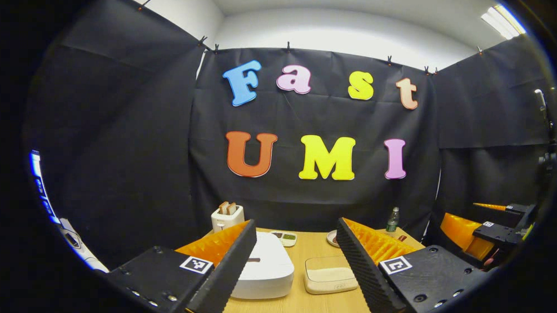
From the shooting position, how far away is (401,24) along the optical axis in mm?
933

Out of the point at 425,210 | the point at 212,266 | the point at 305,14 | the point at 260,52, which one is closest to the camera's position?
the point at 212,266

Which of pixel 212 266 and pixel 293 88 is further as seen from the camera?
pixel 293 88

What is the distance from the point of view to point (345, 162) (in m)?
0.98

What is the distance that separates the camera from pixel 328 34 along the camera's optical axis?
4.173ft

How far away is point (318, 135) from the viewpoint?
99.9 cm

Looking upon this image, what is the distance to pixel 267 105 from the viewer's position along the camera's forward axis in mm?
1019

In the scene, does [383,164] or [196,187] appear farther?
[196,187]

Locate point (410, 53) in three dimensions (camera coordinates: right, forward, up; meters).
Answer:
(1.126, 0.966, 1.024)

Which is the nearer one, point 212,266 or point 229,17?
point 212,266

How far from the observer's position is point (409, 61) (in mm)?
825

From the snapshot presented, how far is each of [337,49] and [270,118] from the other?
29.47 inches

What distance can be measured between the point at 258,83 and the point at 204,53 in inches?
20.80

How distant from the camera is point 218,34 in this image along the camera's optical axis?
141.3 centimetres

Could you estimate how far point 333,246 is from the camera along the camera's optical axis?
27.42 inches

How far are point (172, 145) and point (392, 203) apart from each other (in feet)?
4.37

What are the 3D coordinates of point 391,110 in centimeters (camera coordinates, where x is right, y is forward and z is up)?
(66.6, 86.9, 30.7)

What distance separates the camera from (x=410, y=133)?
2.696ft

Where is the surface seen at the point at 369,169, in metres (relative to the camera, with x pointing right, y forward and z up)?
(0.531, 0.938, -0.097)

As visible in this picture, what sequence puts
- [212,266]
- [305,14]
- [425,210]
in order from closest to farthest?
1. [212,266]
2. [425,210]
3. [305,14]

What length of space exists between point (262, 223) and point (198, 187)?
0.46 meters

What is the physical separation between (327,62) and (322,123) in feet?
1.53

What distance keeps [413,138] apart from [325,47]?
0.92m
